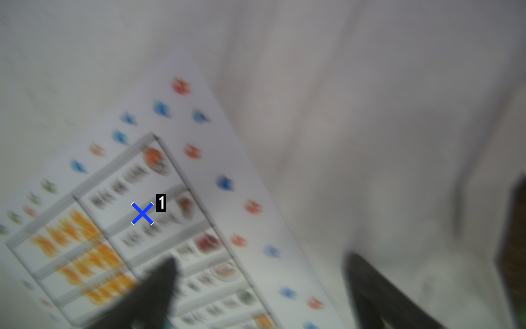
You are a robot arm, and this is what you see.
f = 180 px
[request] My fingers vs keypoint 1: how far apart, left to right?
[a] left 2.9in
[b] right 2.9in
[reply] [a] left 2.9in
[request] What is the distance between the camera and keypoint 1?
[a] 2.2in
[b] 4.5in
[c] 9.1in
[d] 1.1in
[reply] [b] 4.5in
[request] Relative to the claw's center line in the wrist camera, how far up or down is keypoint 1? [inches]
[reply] up 0.4in
